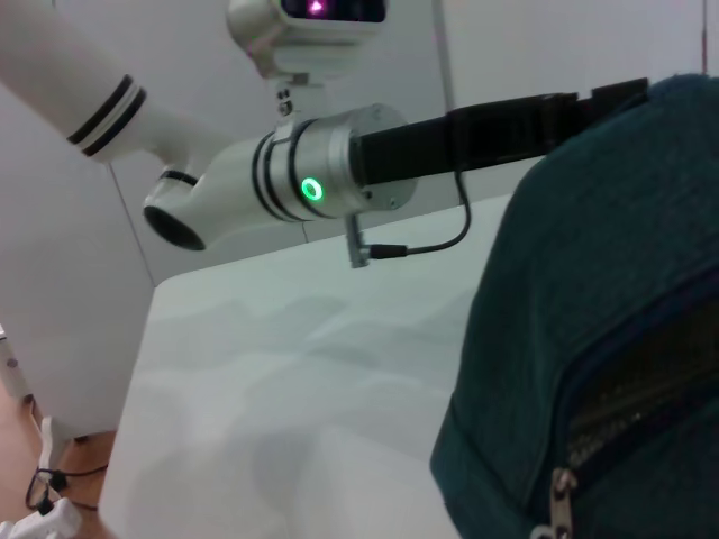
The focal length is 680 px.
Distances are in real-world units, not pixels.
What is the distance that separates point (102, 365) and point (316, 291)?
4.884ft

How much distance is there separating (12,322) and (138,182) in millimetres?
649

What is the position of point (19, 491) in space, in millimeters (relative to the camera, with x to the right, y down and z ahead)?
(-1012, 639, 1999)

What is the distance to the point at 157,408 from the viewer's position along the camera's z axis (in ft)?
1.709

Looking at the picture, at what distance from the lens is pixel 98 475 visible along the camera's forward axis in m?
2.012

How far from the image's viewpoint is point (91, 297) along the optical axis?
1830 mm

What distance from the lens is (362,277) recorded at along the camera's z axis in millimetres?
678

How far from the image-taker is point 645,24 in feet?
2.490

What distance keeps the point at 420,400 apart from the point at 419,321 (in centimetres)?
11.9

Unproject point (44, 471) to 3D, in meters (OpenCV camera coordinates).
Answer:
(-0.940, 0.580, 2.000)

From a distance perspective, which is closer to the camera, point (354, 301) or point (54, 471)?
point (354, 301)

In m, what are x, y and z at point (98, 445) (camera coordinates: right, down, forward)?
(-0.845, 0.545, 2.157)

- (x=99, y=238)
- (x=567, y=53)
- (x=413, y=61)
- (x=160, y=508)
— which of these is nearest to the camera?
(x=160, y=508)

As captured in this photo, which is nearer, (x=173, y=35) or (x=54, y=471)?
(x=173, y=35)

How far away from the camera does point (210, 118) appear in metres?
1.412

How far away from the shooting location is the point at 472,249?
70.1 centimetres

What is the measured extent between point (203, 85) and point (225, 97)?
4.6 cm

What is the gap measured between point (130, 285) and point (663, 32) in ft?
4.725

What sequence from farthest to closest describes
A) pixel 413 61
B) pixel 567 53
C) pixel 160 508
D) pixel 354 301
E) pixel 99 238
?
pixel 99 238
pixel 413 61
pixel 567 53
pixel 354 301
pixel 160 508

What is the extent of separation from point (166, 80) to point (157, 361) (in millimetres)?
929

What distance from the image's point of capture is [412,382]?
484 millimetres

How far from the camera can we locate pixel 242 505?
394 millimetres

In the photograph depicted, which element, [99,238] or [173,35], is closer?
[173,35]
